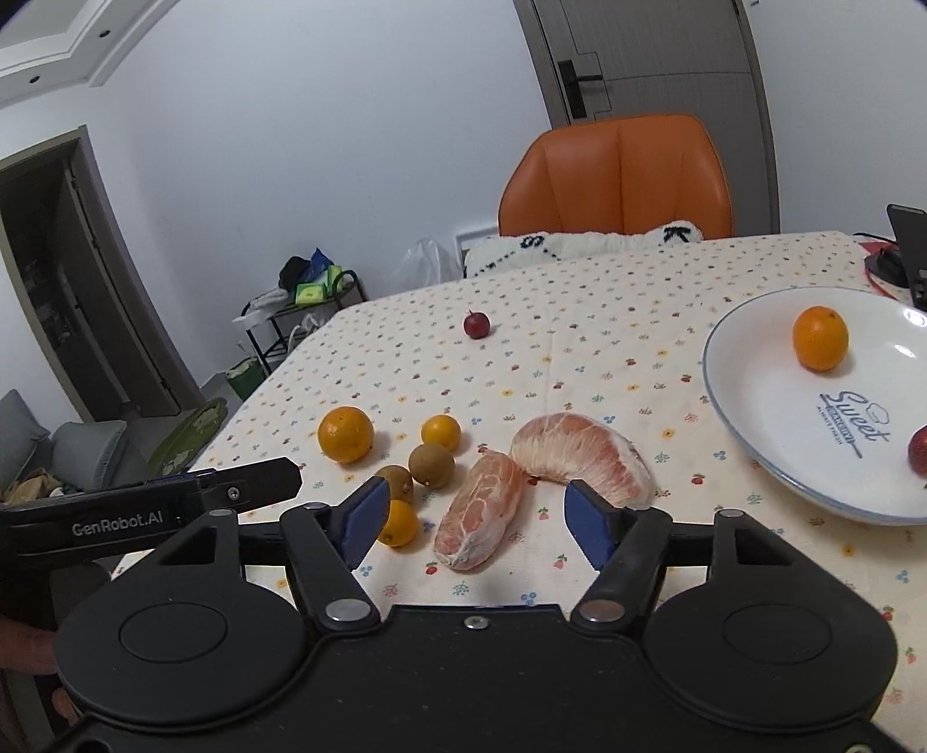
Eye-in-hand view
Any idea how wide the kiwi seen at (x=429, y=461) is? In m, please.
0.027 m
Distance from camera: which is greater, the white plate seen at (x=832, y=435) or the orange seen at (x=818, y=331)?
the orange
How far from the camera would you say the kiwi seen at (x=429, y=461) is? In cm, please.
23.8 cm
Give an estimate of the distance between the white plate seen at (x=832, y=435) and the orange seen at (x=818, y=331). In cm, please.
6.7 cm
